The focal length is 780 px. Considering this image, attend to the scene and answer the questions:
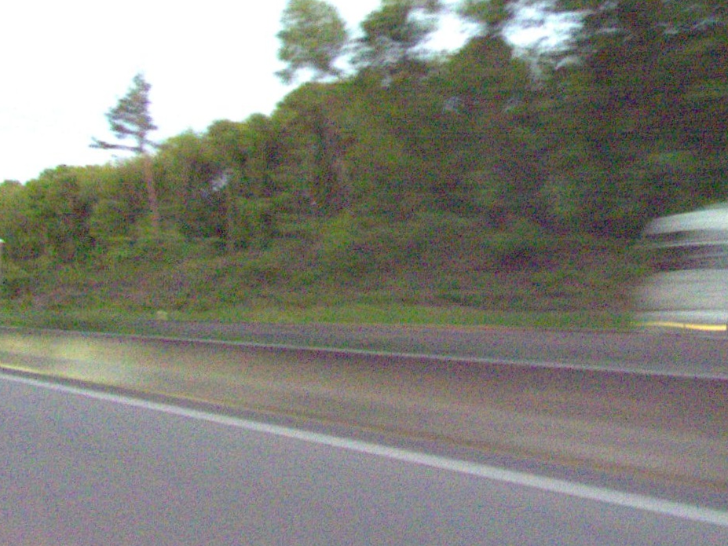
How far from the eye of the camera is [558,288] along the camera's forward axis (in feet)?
125

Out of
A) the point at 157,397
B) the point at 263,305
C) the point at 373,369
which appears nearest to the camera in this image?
the point at 373,369

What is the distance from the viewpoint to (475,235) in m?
43.4

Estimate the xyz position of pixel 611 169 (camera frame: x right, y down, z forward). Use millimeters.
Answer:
(14900, -6111, 45636)

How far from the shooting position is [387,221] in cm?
6113

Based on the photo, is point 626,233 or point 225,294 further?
point 225,294

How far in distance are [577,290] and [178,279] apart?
158 feet

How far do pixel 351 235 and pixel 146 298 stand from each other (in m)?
29.2

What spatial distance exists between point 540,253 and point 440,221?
9.09 m

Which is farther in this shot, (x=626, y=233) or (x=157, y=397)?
(x=626, y=233)

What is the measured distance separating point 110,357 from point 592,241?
1252 inches

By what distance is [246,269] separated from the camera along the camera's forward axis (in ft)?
208

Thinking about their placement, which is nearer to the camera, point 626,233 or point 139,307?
point 626,233

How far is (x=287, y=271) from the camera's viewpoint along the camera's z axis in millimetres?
62529

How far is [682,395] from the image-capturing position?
5.86 meters

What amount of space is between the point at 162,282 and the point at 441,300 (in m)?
41.9

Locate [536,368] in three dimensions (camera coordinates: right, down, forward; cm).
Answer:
(193, 104, 859)

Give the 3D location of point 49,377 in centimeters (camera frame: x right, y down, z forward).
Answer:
(-576, 192, 1603)

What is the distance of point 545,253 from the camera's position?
140ft

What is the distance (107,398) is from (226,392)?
259cm

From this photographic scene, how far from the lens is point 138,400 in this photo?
12.4 m

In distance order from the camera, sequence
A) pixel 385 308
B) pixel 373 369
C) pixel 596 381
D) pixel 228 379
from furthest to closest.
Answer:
pixel 385 308 > pixel 228 379 > pixel 373 369 > pixel 596 381

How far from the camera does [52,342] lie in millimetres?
16570
